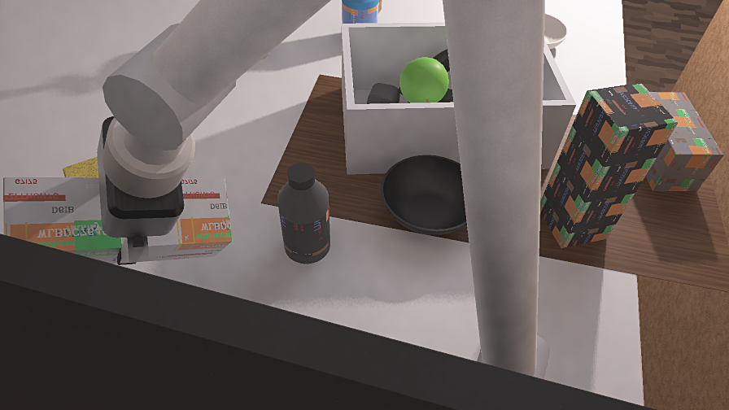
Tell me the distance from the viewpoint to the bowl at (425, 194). Roughly 0.757 m.
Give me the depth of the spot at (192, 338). Somewhere near 0.211 m.
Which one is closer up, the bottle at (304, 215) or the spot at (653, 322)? The bottle at (304, 215) is closest.
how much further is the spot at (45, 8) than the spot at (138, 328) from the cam Estimated 0.829 m.
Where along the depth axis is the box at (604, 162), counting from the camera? I'd estimate 0.589 m.
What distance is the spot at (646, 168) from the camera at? I'd estimate 0.616 m.
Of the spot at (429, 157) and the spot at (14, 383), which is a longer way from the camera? The spot at (429, 157), by depth.
